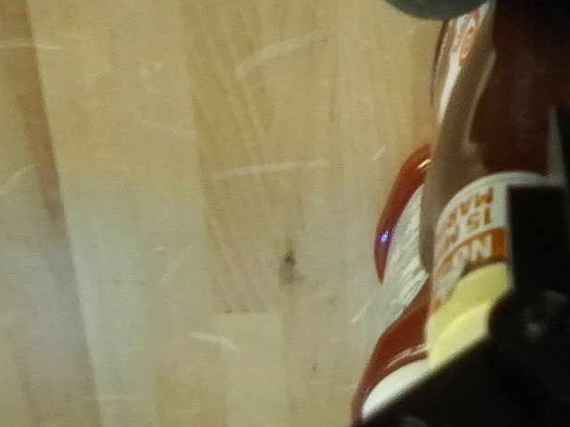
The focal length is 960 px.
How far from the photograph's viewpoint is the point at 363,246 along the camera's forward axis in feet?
1.327

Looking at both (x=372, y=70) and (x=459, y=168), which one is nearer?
(x=459, y=168)

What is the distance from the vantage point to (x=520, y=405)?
0.109 metres

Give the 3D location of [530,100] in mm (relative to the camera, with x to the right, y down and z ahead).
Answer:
(59, -27, 226)

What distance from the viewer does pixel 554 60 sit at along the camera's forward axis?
23.3 cm

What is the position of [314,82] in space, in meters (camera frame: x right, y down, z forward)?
(0.012, -0.050, 0.371)

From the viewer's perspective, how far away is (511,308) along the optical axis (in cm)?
11.6

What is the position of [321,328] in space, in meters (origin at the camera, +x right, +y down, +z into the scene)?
(0.017, 0.050, 0.429)

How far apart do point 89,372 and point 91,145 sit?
11.3 centimetres

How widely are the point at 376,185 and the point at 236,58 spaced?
2.95 inches

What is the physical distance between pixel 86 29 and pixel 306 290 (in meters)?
0.138

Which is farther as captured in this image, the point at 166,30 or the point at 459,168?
the point at 166,30

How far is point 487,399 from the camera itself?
0.363 feet

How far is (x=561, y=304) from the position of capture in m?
0.115

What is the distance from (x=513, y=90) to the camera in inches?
8.98

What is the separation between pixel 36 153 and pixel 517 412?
0.324m

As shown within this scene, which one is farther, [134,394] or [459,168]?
[134,394]

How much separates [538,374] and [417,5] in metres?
0.107

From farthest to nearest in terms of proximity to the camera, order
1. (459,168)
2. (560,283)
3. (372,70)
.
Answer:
(372,70), (459,168), (560,283)

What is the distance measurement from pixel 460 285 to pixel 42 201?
26.8 centimetres

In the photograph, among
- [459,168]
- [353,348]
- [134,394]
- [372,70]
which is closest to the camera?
[459,168]

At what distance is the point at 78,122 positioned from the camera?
1.300 ft

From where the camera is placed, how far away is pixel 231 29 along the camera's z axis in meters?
0.366
